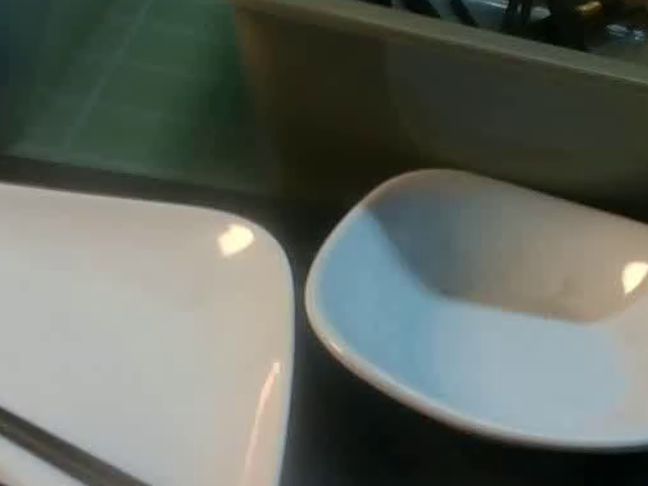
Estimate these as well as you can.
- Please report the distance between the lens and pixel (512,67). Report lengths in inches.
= 13.9
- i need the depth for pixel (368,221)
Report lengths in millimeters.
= 373
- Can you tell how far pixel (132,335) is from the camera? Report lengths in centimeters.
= 35.1
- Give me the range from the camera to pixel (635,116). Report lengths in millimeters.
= 362
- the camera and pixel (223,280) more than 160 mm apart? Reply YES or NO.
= YES
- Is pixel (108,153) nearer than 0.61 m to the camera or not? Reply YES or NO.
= YES
